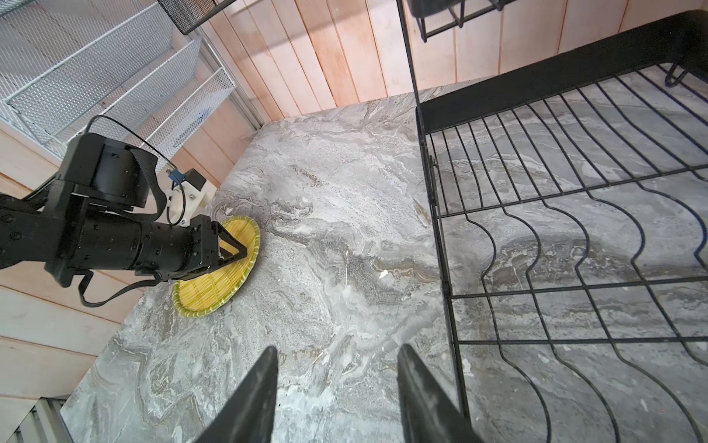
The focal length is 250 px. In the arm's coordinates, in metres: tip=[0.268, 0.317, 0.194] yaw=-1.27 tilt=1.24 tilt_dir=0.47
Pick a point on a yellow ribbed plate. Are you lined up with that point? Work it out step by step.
Yellow ribbed plate: at (200, 294)
Where the gripper would land if lowered straight down: (422, 411)
Offset right in the image ≈ -0.316 m
Offset up in the image ≈ 0.161 m
Image right, in the arm's axes = (cos(yaw), sin(yaw)) = (cos(-1.27), sin(-1.27)) = (0.296, -0.955)
Image up, in the arm's axes = (-sin(yaw), cos(yaw)) = (0.955, 0.296)
Move = offset right × image right + offset up × image up = -0.316 × (0.296, -0.955) + 0.161 × (0.955, 0.296) = (0.060, 0.349) m
Goal = tip + move = (0.268, 0.317) + (0.060, 0.349) = (0.328, 0.666) m
Length of the move = √(0.060² + 0.349²) = 0.354 m
Lined up (within 0.02 m)? 0.354 ≥ 0.02, so no
